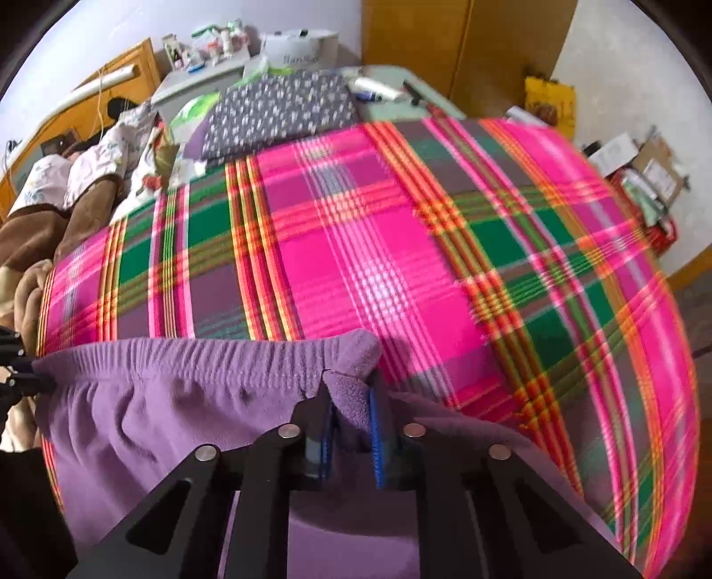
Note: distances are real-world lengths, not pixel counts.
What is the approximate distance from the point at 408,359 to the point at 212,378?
111 mm

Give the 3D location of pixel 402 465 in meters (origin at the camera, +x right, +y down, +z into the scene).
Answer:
(0.013, 0.044, 0.066)

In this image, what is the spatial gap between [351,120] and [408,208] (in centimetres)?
25.4

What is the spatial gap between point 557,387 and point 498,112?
3.906 feet

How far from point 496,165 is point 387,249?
0.506 feet

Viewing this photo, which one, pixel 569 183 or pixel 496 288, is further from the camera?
pixel 569 183

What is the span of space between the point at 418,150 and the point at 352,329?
6.74 inches

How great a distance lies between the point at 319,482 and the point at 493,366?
0.12m

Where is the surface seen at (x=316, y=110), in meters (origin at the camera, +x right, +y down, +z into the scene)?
(-0.058, -0.292, 0.334)

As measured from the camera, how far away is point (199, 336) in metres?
0.15

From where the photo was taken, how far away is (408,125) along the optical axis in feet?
0.74

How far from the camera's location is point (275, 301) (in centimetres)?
16.1

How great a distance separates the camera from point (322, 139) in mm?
218

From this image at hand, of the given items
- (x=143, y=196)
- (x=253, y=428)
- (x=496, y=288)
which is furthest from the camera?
(x=143, y=196)

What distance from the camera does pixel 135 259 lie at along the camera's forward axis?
176 mm

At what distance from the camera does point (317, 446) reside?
7.2 cm

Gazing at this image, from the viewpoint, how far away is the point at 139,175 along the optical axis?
0.64 meters

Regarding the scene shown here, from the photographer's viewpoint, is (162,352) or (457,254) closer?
(162,352)

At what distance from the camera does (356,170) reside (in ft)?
0.66

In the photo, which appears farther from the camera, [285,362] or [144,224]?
[144,224]

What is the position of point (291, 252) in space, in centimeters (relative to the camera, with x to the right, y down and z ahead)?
(-4.1, -3.5, 17.3)

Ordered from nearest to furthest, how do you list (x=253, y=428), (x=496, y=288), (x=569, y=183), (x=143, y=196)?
(x=253, y=428)
(x=496, y=288)
(x=569, y=183)
(x=143, y=196)

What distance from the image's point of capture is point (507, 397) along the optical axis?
0.14 meters
